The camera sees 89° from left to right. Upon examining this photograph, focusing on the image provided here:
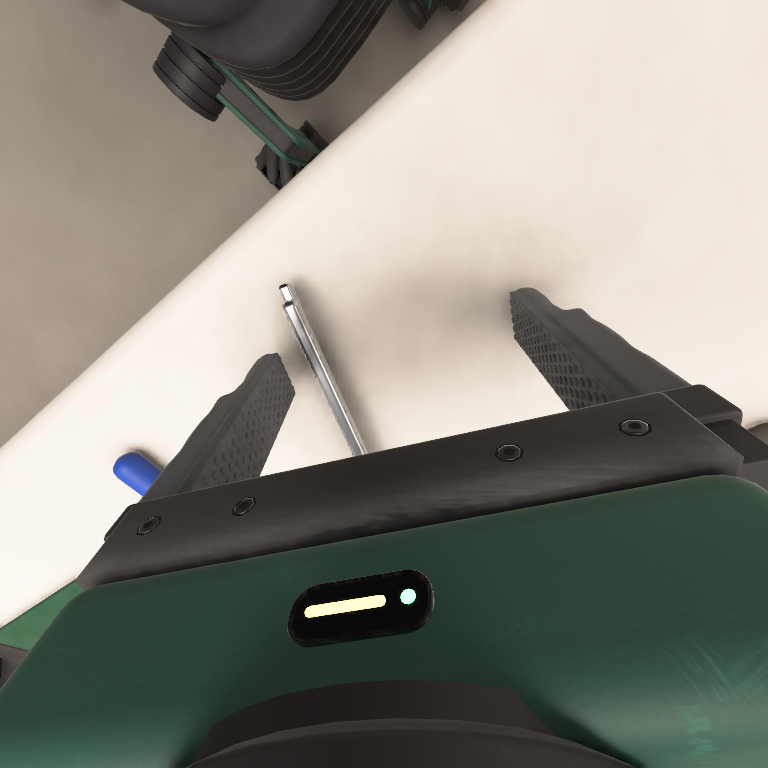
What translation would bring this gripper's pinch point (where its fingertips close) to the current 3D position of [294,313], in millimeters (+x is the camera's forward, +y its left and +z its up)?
(-9, 46, 14)

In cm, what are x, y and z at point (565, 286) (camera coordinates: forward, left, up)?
(18.6, -8.7, 4.7)

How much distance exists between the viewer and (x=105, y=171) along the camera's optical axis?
802mm

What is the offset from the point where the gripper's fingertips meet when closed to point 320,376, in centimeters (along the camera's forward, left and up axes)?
(0.6, 3.7, -1.4)

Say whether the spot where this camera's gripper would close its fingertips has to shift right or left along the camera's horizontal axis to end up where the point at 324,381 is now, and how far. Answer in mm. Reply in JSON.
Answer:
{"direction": "left", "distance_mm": 35}

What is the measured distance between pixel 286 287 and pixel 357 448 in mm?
92

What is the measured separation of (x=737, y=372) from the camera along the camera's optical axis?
20.6 centimetres

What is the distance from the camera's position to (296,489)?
0.074m

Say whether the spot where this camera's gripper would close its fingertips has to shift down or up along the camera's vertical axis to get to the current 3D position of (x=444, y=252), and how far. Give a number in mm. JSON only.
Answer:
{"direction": "up", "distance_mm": 43}

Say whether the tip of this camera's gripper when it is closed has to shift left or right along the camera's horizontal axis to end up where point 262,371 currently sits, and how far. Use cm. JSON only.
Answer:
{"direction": "left", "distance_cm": 5.8}

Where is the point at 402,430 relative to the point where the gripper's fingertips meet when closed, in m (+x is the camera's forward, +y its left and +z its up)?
(0.042, -0.006, -0.045)

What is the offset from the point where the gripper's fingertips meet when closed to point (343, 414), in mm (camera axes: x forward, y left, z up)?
(16, 26, -34)

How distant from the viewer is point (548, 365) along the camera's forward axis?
0.138 m

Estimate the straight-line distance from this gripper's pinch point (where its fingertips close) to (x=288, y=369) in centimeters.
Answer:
6.3

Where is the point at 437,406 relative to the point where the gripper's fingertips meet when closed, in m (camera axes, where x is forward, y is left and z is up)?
(0.034, -0.025, -0.031)

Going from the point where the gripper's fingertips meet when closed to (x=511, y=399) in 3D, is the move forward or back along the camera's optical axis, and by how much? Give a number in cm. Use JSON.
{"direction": "forward", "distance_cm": 3.1}

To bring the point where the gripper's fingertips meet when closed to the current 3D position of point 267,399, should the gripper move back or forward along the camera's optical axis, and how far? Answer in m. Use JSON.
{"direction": "back", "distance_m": 0.023}

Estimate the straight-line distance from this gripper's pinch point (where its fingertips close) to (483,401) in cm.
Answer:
6.6
